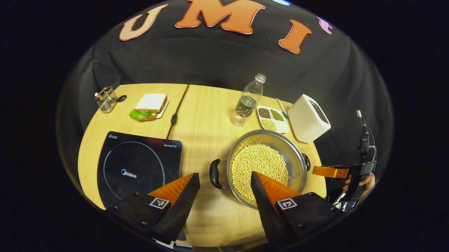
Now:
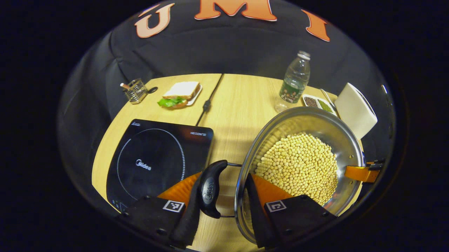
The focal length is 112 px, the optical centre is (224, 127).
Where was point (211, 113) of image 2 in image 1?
[178, 125]
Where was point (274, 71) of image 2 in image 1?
[236, 83]
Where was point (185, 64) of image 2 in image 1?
[154, 73]
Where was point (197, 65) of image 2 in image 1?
[165, 75]
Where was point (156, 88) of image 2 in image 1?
[125, 96]
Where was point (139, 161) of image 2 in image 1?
[124, 171]
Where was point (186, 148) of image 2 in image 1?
[162, 158]
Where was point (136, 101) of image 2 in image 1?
[107, 110]
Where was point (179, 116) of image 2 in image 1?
[150, 127]
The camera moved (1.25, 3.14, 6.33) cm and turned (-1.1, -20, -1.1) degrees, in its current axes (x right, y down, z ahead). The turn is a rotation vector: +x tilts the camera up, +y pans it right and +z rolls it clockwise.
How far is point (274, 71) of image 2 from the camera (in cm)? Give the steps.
In image 1: (236, 83)
Lens distortion: too large to triangulate
Depth by eye ≈ 44.5 cm
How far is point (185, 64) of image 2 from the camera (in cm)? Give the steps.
In image 1: (154, 73)
Lens distortion: too large to triangulate
Depth by eye ≈ 50.1 cm
